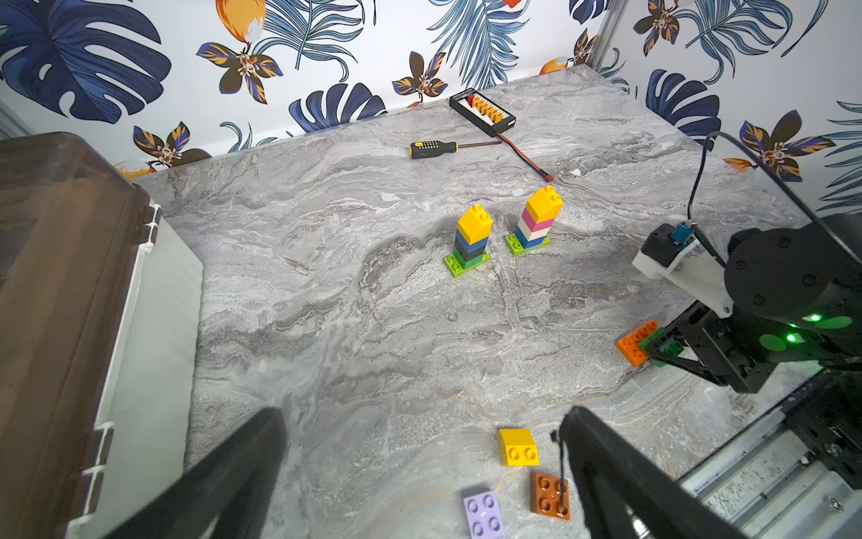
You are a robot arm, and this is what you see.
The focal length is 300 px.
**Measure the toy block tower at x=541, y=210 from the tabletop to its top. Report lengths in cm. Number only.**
9.6

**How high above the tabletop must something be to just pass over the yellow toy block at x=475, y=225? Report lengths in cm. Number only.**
9.9

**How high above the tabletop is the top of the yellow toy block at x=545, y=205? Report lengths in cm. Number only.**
9.6

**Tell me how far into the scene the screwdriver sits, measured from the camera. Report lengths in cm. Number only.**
57.9

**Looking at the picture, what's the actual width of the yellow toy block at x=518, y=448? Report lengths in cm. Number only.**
3.6

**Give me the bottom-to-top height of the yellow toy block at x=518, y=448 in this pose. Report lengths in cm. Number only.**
2.7

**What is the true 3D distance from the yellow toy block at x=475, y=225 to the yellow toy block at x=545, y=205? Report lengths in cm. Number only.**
10.4

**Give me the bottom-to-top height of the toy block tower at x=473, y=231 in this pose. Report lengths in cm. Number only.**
9.9

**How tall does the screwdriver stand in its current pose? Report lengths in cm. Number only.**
2.4

